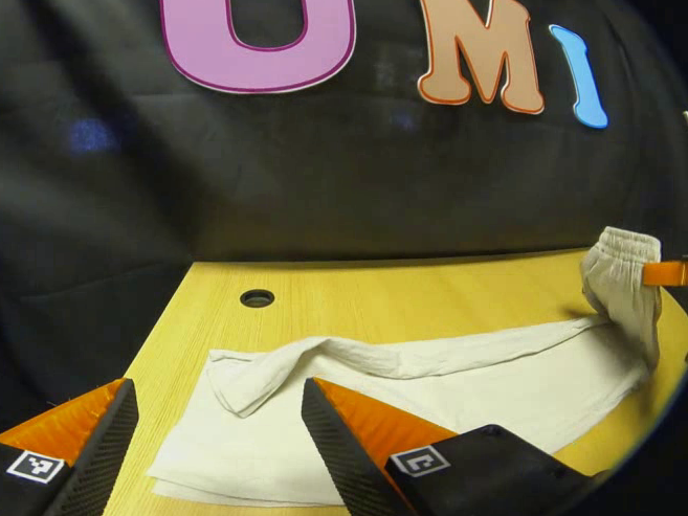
Do you see a yellow wooden table anywhere? Return a boolean.
True
How far away from the viewer does the spot at pixel (132, 278) sit in mm?
495
Checking: how far is the spot at pixel (226, 128) from my camera right now in mm?
422
